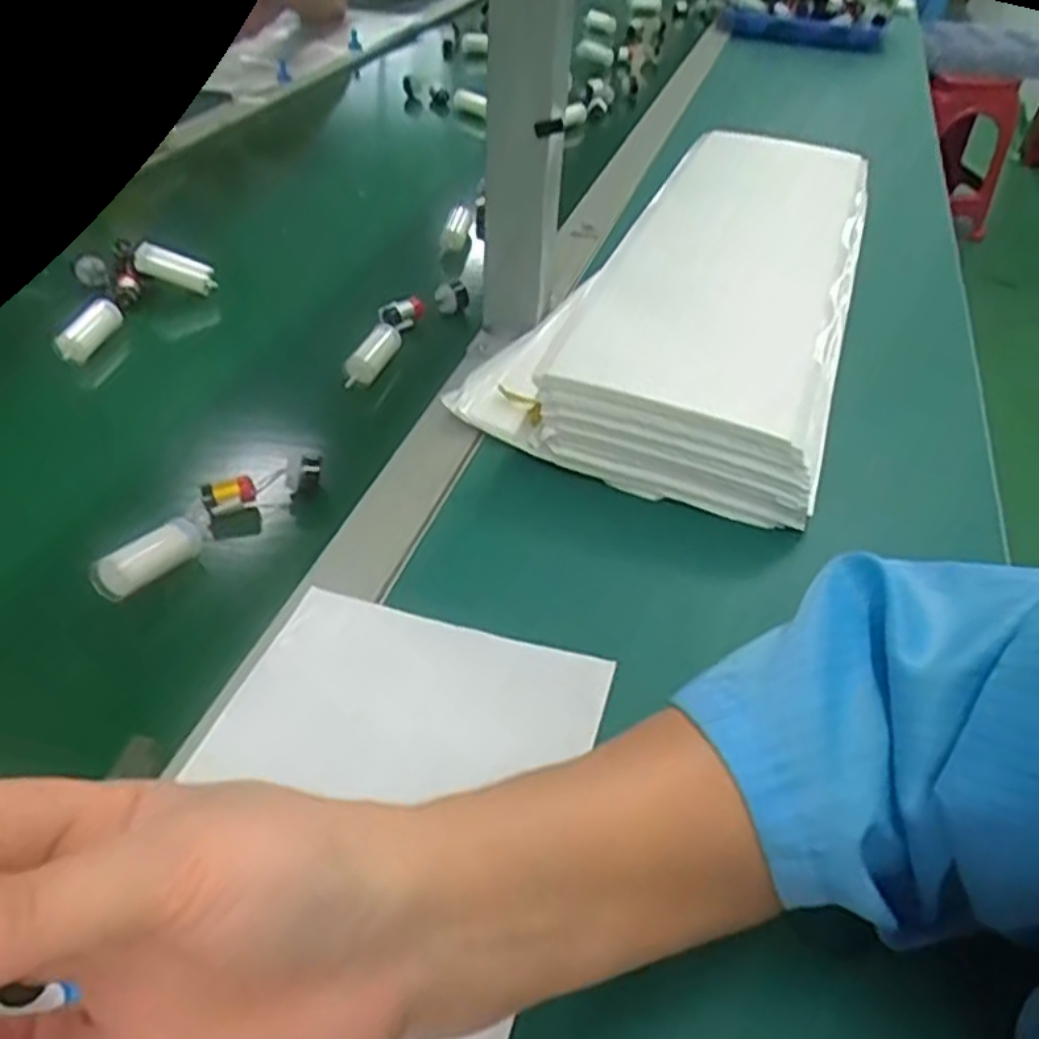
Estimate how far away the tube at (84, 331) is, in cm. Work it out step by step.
Edge pixels: (116, 304), (61, 359)
True size ≈ 5.2 cm
Apparent size = √((116 - 61)² + (359 - 304)²) = 78 px
Focal length ≈ 850 px
Distance from the camera = focal length × true size / apparent size = 850 × 5.2 / 78 = 56.7 cm
